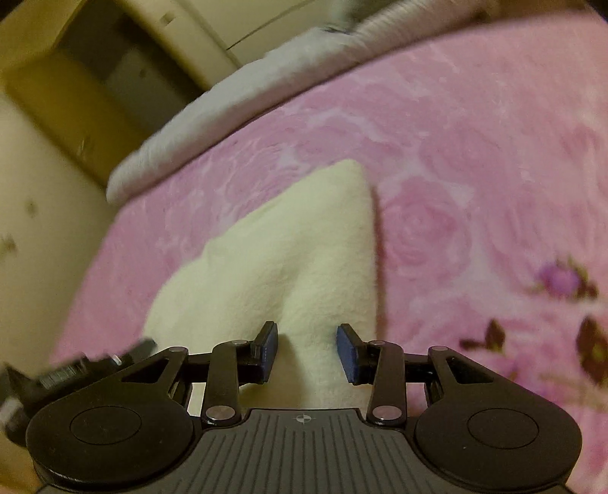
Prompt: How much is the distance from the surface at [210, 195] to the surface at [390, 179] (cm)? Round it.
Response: 41 centimetres

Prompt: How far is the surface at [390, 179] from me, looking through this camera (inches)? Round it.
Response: 11 inches

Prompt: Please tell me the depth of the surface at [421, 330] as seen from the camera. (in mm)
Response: 183 millimetres

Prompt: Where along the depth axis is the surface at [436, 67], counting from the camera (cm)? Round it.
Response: 39 centimetres

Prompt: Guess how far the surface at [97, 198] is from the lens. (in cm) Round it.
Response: 166 centimetres

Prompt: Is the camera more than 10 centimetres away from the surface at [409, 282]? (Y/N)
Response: Y

